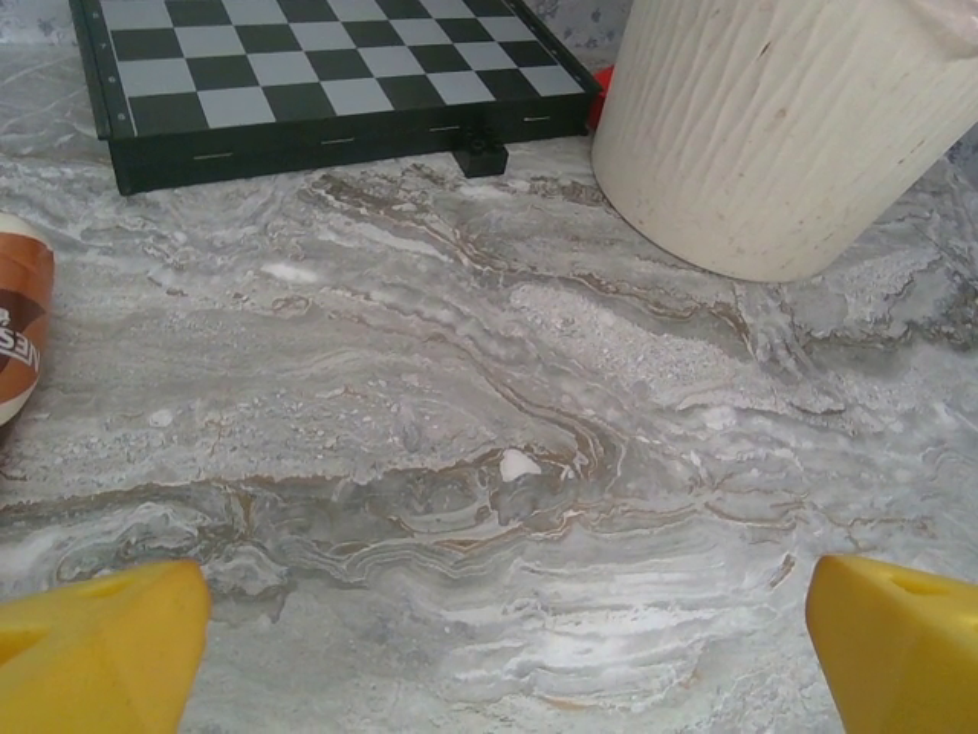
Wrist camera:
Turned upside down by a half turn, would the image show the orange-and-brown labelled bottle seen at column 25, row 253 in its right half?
Yes
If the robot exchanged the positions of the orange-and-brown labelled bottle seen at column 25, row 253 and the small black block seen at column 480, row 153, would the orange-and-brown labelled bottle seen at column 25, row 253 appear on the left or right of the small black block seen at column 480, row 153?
Right
